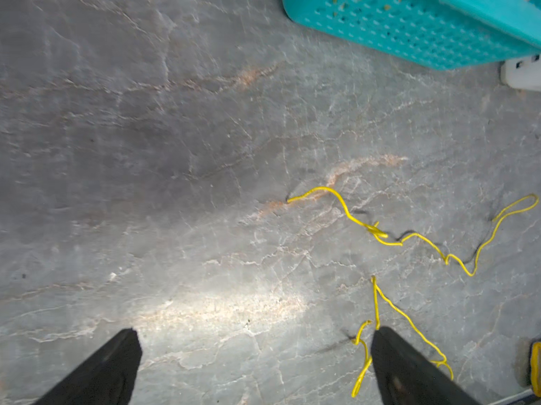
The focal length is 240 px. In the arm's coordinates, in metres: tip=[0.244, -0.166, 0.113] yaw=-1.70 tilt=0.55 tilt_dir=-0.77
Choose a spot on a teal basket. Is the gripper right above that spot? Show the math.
Teal basket: pixel (445, 34)
Going straight down, the gripper lands at: (204, 272)
Error right in the image ≈ 0.168 m
Error up in the image ≈ 0.169 m
Image right, in the arm's axes = (cos(yaw), sin(yaw)) = (cos(-1.70), sin(-1.70)) = (-0.129, -0.992)
Image up, in the arm's axes = (-sin(yaw), cos(yaw)) = (0.992, -0.129)
Move = error right * image right + error up * image up = 0.168 * (-0.129, -0.992) + 0.169 * (0.992, -0.129) = (0.146, -0.188) m
Target = tip + move = (0.244, -0.166) + (0.146, -0.188) = (0.390, -0.354) m
Distance to move = sqrt(0.146^2 + (-0.188)^2) = 0.238 m
Lined up (within 0.02 m)? 0.238 >= 0.02, so no
